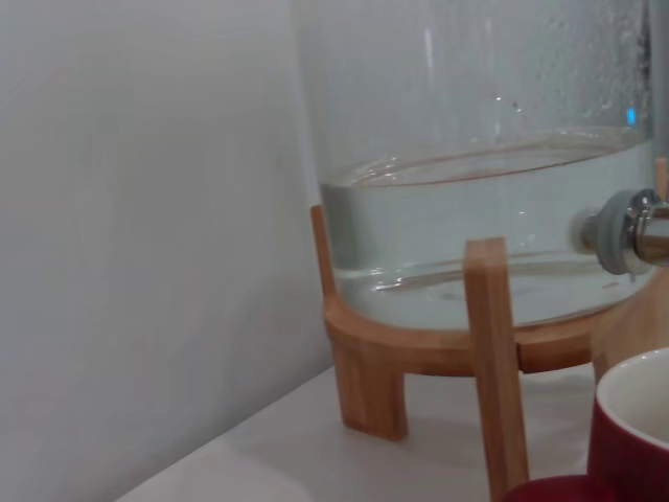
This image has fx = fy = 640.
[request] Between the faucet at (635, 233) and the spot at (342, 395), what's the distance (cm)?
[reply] 20.9 centimetres
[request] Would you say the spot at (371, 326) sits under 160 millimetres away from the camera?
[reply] no
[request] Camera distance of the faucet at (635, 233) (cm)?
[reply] 23.6 centimetres
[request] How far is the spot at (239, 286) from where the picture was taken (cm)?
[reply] 42.7 centimetres
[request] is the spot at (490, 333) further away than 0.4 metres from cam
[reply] no
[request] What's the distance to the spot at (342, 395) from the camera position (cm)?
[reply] 39.0 centimetres
